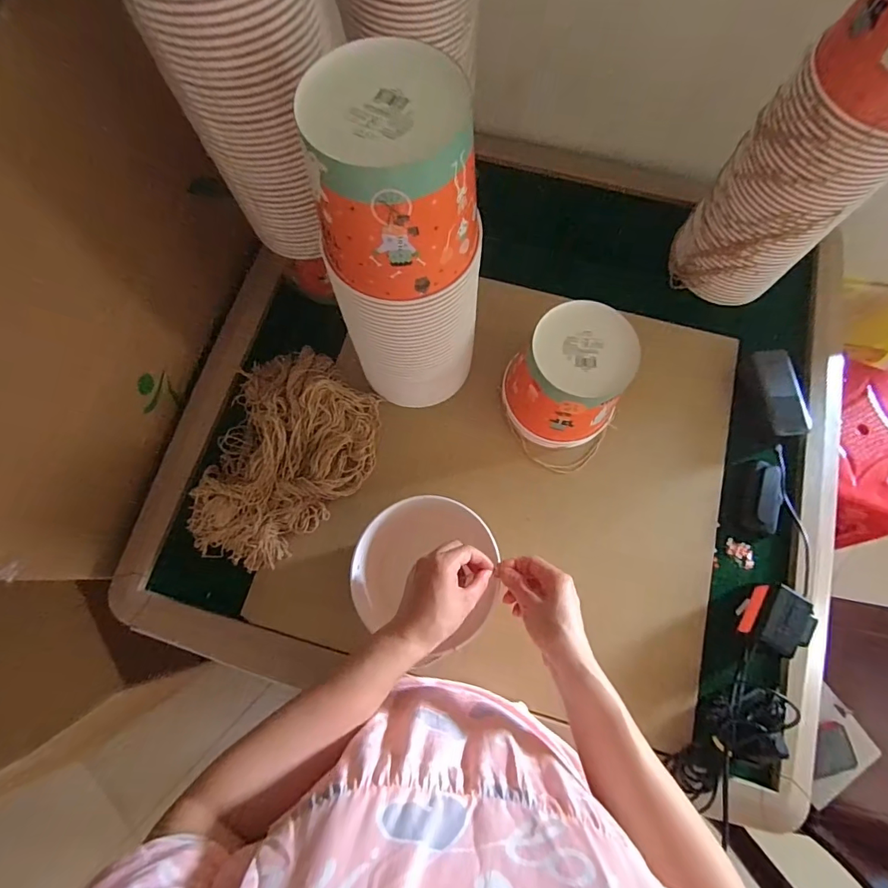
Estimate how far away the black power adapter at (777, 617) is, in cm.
58.1
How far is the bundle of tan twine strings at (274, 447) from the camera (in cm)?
64.2
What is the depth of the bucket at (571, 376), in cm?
61.3
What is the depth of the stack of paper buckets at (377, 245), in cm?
50.2
